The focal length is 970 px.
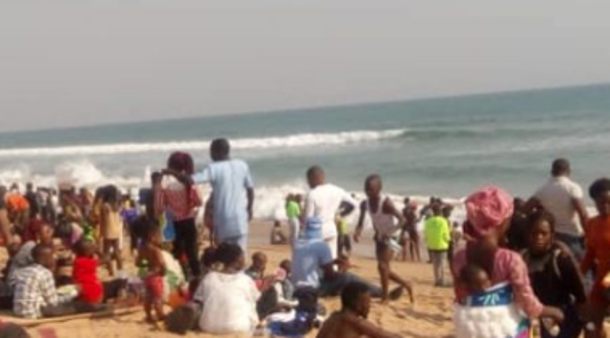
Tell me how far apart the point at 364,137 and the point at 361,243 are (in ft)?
139

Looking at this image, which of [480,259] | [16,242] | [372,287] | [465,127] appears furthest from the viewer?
[465,127]

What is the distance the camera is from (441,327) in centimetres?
1019

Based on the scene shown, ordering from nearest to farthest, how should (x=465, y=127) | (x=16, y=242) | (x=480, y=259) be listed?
(x=480, y=259), (x=16, y=242), (x=465, y=127)

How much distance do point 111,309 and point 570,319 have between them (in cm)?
563

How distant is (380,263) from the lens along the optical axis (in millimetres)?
11725

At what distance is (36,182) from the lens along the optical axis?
40.8 meters

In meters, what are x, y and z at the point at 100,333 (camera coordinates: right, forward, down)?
(-2.03, 9.49, 1.64)

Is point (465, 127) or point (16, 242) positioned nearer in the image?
point (16, 242)

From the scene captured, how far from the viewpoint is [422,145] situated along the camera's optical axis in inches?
2067

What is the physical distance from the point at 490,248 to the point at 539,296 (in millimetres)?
1292

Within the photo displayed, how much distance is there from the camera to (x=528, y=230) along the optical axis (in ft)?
20.8

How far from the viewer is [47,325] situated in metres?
9.74

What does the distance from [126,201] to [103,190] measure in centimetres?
713

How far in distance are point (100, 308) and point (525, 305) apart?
6.26 meters

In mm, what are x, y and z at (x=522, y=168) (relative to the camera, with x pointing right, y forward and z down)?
(8040, 36862, 2)

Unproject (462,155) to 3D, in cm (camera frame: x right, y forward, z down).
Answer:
(702, 4424, -58)

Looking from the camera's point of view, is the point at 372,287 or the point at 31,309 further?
the point at 372,287

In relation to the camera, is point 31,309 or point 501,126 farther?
point 501,126

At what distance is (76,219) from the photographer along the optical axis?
55.6ft

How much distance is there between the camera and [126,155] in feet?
215

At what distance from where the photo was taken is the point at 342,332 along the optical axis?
24.4ft

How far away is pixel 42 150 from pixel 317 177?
7112 centimetres
